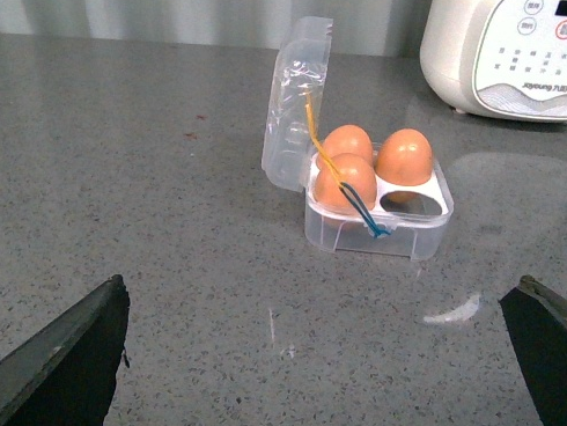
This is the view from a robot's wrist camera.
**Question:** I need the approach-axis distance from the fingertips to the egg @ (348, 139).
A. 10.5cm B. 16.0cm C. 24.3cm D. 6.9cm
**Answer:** C

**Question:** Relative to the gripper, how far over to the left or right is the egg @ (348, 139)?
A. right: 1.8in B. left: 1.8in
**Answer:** A

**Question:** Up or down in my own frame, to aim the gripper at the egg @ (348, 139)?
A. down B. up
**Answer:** A

